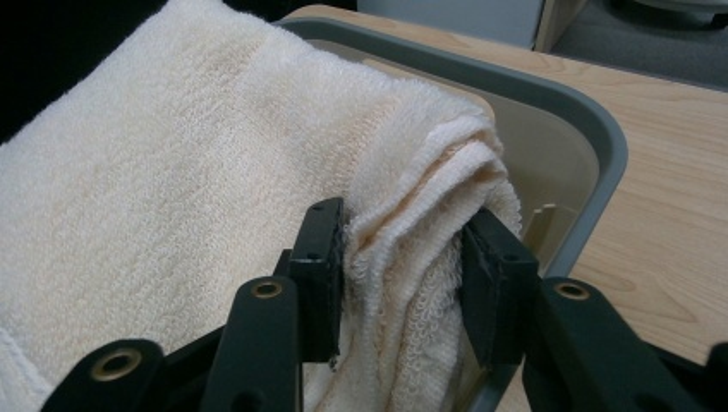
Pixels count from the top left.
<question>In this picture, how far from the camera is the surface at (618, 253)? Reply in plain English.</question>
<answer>I'd say 194 millimeters.</answer>
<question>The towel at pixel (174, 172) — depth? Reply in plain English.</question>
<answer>Roughly 151 millimeters.</answer>
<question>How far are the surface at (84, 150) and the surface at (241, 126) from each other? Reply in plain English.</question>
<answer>The distance is about 77 millimeters.</answer>
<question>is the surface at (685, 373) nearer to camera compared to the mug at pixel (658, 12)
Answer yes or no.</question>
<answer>I don't see any mug in this image.</answer>
